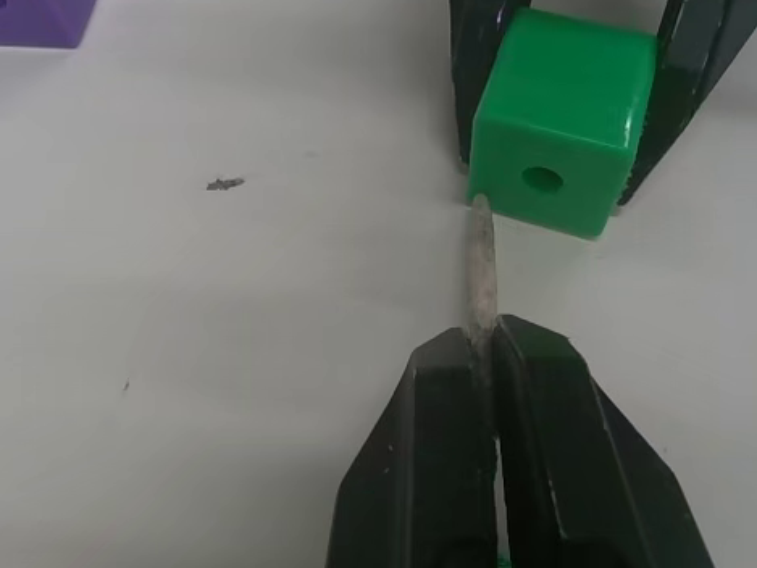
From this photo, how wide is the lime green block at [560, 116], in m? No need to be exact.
About 0.03 m across.
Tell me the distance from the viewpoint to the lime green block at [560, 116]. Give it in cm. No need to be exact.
11 cm or so.
